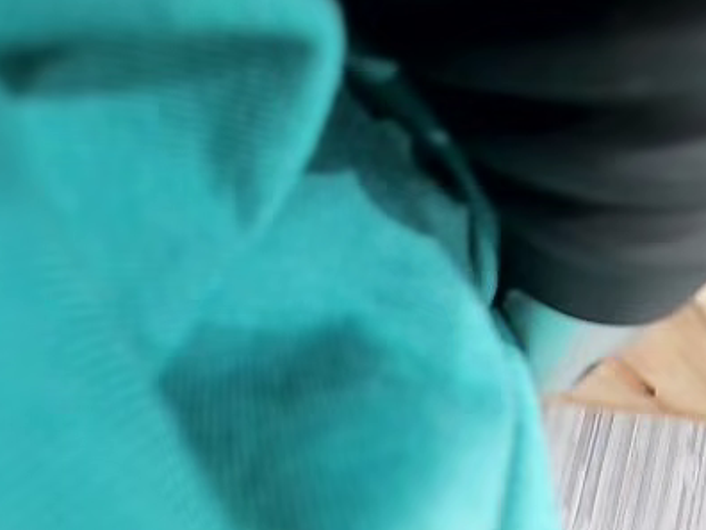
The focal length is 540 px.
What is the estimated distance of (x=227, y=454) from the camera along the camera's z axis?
6.0 centimetres

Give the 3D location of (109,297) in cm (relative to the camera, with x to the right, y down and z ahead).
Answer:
(-2.6, 0.3, 5.5)

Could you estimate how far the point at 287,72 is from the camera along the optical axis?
0.062m

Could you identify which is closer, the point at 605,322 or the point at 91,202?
the point at 91,202

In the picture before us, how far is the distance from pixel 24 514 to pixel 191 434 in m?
0.018

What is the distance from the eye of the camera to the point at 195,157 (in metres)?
0.060

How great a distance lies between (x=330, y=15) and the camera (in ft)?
0.209

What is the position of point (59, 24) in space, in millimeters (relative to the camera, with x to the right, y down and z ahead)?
(-29, -24, 51)

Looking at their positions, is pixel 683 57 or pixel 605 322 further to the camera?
pixel 605 322

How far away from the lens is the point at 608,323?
9.9cm

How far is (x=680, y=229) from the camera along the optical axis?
90 millimetres

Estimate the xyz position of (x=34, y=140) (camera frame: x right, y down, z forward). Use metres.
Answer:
(-0.032, -0.013, 0.052)

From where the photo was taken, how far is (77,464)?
4.9 centimetres

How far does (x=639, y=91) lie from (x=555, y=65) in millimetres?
10

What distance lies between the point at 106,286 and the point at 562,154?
6.3cm

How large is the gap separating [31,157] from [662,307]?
9.9 centimetres

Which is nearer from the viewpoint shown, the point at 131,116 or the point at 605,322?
the point at 131,116

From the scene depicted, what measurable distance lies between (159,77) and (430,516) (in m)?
0.060

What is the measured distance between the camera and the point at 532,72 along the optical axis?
7.3 centimetres

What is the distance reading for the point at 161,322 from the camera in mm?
58

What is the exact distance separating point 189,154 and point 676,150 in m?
0.062
